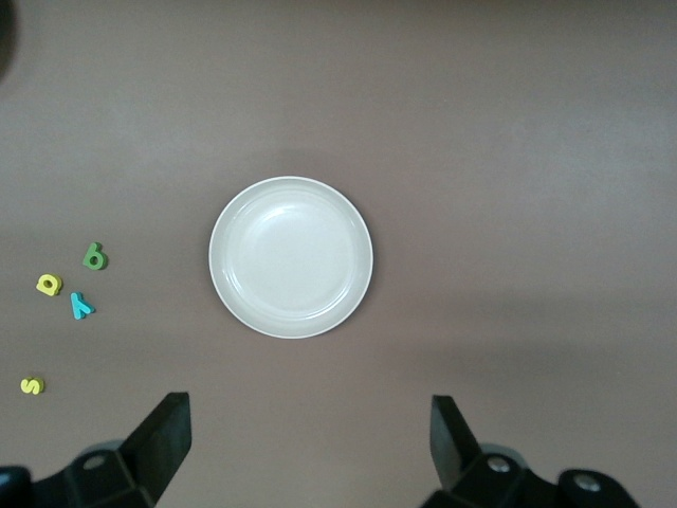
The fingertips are 36.1 cm off the table.
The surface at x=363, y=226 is 2.5 cm above the table.
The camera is 51.6 cm above the table.
